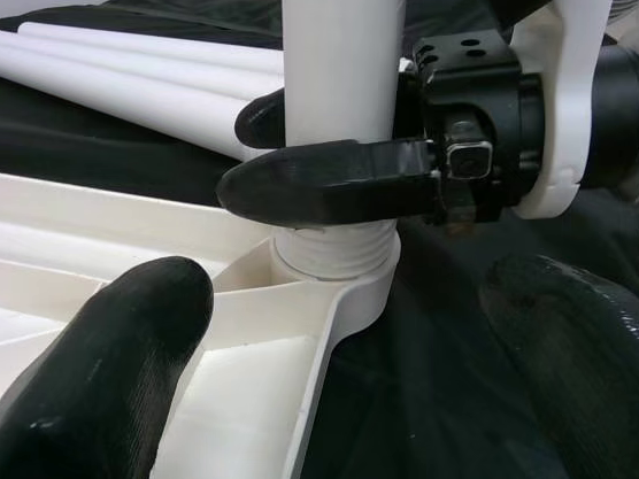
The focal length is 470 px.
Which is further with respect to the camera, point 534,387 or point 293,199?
point 293,199

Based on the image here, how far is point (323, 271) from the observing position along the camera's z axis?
0.178 meters

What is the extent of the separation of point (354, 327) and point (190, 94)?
0.192 meters

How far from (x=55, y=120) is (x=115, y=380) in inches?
13.16

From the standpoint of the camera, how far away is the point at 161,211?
208 millimetres

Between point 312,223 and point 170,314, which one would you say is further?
point 312,223

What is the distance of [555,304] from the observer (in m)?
0.077

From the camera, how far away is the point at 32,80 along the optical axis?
1.157ft

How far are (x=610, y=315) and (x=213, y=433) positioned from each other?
0.433 ft

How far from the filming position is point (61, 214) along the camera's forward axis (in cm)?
23.1

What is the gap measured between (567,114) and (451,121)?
0.102 ft

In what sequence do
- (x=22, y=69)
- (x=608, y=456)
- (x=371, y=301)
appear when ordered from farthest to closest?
(x=22, y=69) > (x=371, y=301) > (x=608, y=456)

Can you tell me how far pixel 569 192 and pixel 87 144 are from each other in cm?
28.8

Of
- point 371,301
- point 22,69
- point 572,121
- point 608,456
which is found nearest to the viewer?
point 608,456

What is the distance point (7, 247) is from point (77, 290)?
2.95 inches

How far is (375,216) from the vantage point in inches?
5.58

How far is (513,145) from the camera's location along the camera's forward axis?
136 mm

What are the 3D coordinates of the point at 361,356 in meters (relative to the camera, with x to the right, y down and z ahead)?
(0.018, 0.049, 0.198)

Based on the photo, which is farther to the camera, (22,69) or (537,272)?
(22,69)

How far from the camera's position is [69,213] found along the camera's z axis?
0.752 feet

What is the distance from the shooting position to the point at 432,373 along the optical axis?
19.1cm

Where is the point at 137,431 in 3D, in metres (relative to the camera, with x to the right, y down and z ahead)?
(-0.025, 0.027, 0.064)

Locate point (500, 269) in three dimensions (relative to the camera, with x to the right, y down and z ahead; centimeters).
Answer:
(3.7, 0.6, 9.6)
